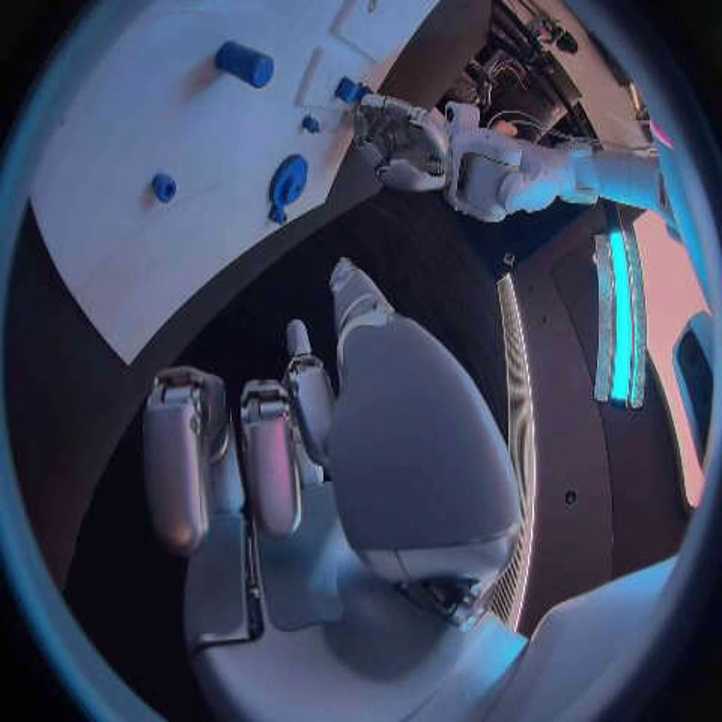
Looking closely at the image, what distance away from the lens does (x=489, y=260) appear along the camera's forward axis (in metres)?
2.40

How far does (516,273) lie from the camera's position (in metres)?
2.17

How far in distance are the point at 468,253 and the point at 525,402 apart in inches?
58.47

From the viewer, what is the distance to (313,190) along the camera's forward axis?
29.9 cm

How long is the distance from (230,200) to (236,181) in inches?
0.73

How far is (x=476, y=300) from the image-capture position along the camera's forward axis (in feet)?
5.54

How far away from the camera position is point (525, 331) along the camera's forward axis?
1.69 metres

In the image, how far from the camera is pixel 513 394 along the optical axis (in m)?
1.46

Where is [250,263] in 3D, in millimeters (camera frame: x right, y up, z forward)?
(-177, 132, 304)

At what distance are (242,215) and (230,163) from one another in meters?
0.07

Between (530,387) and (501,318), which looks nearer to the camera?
(530,387)

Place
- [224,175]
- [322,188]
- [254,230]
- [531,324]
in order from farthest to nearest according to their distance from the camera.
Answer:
[531,324], [322,188], [254,230], [224,175]

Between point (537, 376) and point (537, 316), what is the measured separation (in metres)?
0.64

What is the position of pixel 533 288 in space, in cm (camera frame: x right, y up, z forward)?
(212.0, 69.7, 181.5)

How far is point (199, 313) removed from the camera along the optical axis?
0.791 feet

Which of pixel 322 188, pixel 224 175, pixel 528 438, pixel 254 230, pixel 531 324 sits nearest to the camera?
pixel 224 175

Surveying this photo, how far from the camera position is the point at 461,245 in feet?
6.53

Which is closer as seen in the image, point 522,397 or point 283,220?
point 283,220

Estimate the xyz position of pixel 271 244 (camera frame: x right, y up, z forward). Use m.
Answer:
(-0.149, 0.167, 0.323)

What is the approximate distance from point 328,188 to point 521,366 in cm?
203.9

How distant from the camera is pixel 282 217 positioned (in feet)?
0.80

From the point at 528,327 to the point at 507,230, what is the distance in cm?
114.5

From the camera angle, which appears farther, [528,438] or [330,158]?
[528,438]
